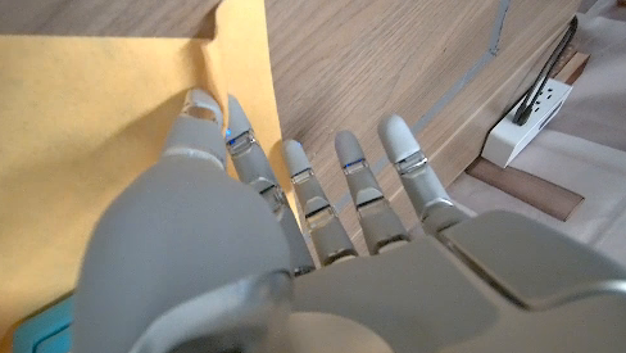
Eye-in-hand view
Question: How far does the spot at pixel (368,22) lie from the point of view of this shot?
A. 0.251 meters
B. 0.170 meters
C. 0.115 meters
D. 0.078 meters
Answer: B

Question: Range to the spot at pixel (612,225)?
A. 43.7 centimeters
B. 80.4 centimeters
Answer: A

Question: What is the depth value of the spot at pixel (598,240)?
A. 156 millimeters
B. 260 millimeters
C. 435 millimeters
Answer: C

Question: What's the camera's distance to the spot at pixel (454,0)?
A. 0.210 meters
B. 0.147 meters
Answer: A

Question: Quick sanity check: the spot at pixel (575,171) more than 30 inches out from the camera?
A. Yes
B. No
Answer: B

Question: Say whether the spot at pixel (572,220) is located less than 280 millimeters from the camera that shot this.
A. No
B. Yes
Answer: A

